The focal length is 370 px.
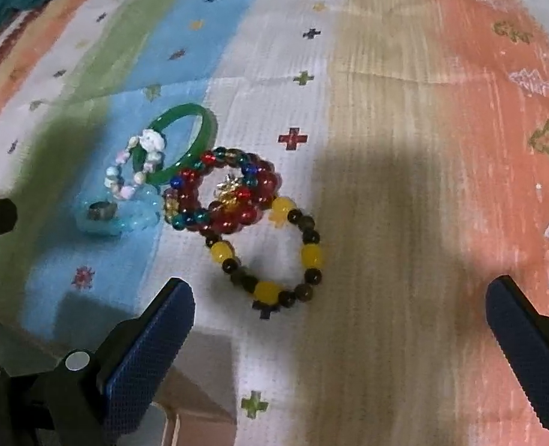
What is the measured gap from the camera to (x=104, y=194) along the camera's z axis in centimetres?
27.5

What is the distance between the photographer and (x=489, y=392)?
0.152 m

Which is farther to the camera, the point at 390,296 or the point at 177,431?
the point at 390,296

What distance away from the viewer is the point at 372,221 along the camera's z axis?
21.0 centimetres

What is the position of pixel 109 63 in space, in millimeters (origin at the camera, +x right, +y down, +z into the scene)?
(-198, -173, 368)

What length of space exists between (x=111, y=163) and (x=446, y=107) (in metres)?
0.268

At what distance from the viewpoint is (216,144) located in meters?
0.266

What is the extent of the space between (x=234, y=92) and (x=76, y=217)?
16.5cm

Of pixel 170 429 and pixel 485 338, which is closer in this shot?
pixel 170 429

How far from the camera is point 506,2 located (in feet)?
0.917

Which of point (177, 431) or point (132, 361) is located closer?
point (132, 361)

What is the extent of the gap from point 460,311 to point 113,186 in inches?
10.18

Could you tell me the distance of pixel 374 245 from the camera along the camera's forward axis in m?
0.204

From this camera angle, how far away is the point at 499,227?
7.43 inches

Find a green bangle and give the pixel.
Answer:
[197, 145]

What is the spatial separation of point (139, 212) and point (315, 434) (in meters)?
0.186

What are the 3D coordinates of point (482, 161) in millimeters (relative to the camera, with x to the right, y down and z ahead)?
(133, -38, 208)

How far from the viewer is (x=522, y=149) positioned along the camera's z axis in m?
0.204
